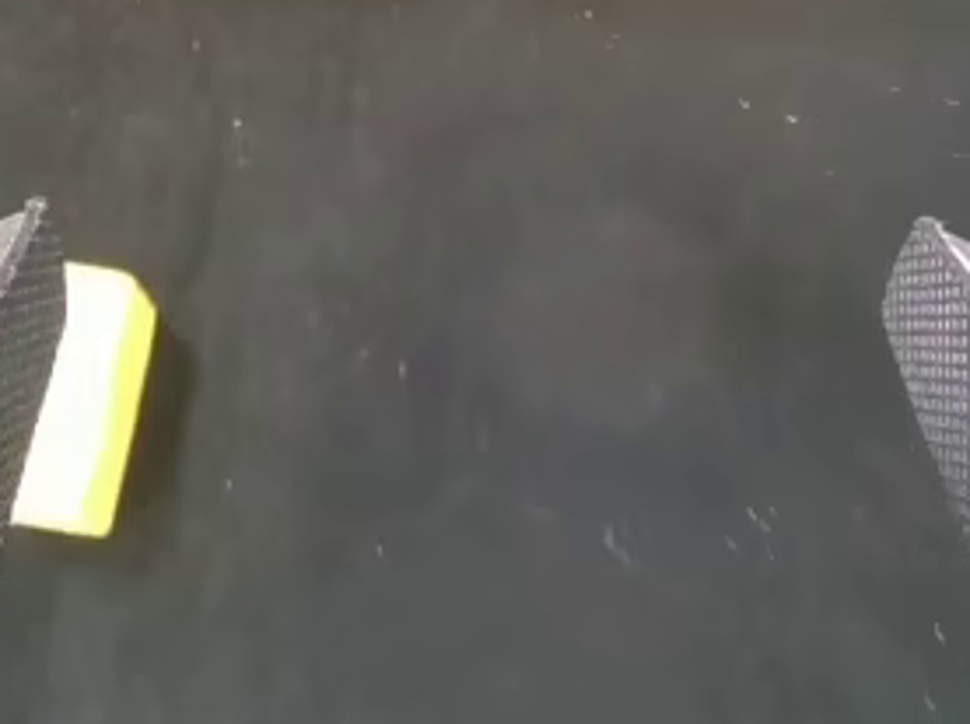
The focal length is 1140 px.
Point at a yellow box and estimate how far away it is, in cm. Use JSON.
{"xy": [82, 396], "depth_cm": 29.2}
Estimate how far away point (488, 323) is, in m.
0.33
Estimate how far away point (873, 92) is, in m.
0.35
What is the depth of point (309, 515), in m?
0.32
